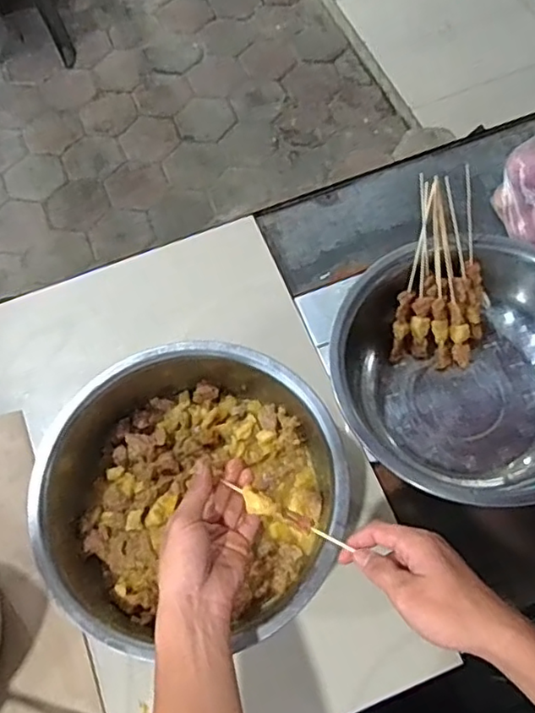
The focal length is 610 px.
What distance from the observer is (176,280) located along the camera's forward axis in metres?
0.822

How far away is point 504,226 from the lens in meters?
0.810

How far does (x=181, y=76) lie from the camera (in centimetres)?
225.0

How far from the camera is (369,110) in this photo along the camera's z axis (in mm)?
2103

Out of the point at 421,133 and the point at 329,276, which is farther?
the point at 421,133

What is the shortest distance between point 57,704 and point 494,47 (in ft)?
7.028

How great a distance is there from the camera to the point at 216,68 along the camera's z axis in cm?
223.7

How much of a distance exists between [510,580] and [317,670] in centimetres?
22.2

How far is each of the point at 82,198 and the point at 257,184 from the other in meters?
0.582

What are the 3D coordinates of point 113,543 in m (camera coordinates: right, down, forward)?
(-0.158, 0.193, 0.634)

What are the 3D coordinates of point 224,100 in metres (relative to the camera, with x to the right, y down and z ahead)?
(-0.153, -0.913, 2.186)

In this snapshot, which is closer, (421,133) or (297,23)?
(421,133)

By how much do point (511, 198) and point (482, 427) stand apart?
309mm

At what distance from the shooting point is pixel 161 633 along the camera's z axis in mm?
460

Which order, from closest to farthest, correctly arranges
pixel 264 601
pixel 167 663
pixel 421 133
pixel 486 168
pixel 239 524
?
pixel 167 663, pixel 239 524, pixel 264 601, pixel 486 168, pixel 421 133

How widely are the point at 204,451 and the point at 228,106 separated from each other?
179.5 cm

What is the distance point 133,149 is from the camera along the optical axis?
6.961 ft

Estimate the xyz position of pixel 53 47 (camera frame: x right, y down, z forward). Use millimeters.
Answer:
(-802, -1159, 2316)

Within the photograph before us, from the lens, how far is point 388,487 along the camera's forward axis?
682mm

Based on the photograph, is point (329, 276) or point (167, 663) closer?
point (167, 663)

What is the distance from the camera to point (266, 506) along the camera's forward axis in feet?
1.685

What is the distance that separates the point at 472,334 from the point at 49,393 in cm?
52.3

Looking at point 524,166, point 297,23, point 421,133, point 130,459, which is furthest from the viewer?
point 297,23
